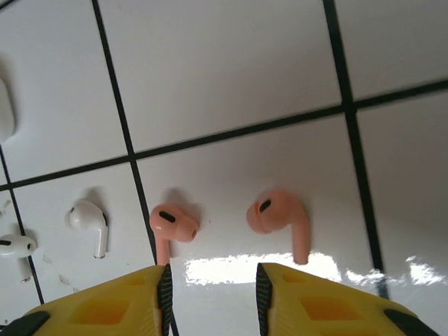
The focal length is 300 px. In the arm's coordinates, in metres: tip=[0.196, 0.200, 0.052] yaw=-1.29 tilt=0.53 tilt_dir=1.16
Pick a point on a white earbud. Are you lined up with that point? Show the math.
White earbud: pixel (88, 222)
Going straight down, the gripper lands at: (253, 234)
Error right in the picture ≈ -0.085 m
Error up in the picture ≈ -0.002 m
Picture right, in the arm's axes = (cos(yaw), sin(yaw)) = (cos(-1.29), sin(-1.29)) = (0.277, -0.961)
Picture up, in the arm's axes = (-sin(yaw), cos(yaw)) = (0.961, 0.277)
Move = error right · picture right + error up · picture up = -0.085 · (0.277, -0.961) + (-0.002) · (0.961, 0.277) = (-0.025, 0.081) m
Target = tip + move = (0.196, 0.200) + (-0.025, 0.081) = (0.171, 0.281) m
Length of the move = √((-0.025)² + 0.081²) = 0.085 m
Lined up (within 0.02 m)? 0.085 ≥ 0.02, so no
